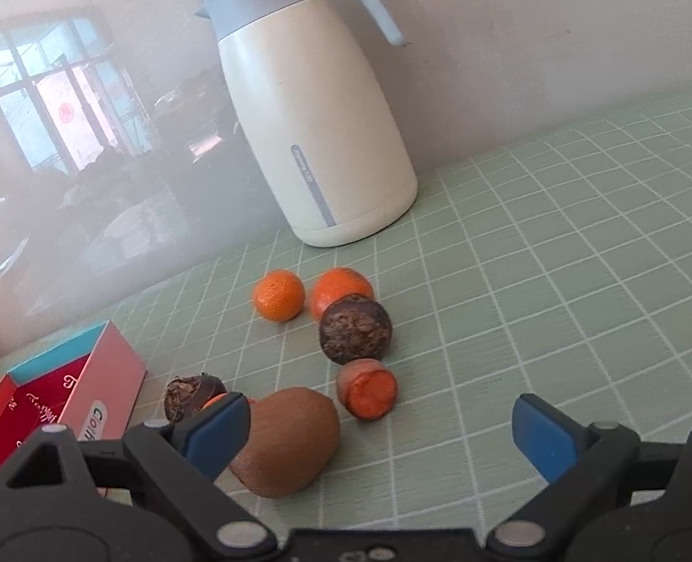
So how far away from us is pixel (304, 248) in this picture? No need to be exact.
460mm.

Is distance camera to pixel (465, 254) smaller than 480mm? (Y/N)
Y.

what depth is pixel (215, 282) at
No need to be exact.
482mm.

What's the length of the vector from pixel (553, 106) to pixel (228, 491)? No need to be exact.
486mm.

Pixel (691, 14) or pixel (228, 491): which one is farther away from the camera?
Pixel (691, 14).

